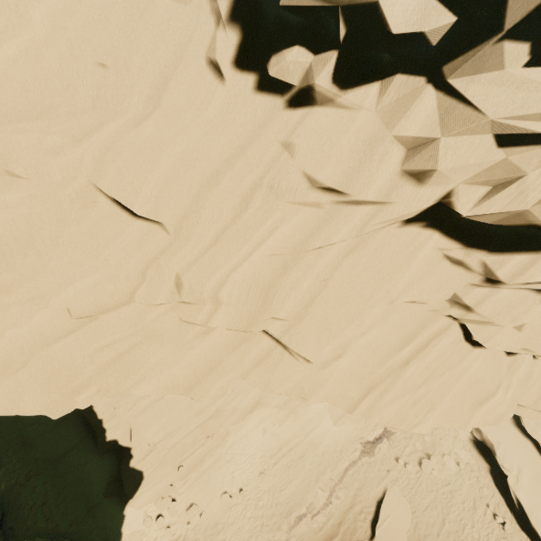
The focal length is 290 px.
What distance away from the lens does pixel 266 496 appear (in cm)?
2004

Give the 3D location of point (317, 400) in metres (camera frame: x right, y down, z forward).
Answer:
(1.32, 3.62, 8.21)

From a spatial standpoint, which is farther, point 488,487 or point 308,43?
point 488,487

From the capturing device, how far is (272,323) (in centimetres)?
778

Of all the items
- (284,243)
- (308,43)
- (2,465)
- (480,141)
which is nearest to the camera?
(480,141)

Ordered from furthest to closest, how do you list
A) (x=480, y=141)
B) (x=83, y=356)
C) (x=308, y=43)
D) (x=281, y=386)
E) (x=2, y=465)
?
(x=2, y=465) > (x=281, y=386) > (x=83, y=356) > (x=308, y=43) > (x=480, y=141)

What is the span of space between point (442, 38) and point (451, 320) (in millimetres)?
8189

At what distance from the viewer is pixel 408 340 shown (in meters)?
9.12

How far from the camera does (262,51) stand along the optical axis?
18.7 feet

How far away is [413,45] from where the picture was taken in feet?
14.2

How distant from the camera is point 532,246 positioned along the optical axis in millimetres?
6415

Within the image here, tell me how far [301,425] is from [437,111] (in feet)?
73.8

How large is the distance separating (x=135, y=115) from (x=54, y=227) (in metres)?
3.31

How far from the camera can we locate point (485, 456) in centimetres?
2099

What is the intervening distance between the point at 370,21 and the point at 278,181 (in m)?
3.01

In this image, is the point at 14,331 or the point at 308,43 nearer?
the point at 308,43

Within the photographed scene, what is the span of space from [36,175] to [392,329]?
32.7ft

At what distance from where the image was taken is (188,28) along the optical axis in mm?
6306

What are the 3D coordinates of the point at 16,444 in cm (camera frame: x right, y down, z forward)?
(-1674, 1148, 2012)

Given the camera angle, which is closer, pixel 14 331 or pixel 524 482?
pixel 14 331

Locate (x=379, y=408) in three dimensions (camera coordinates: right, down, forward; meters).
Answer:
(3.30, 4.13, 8.80)

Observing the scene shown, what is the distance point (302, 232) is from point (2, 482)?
25.5 metres

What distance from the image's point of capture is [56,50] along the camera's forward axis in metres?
6.41
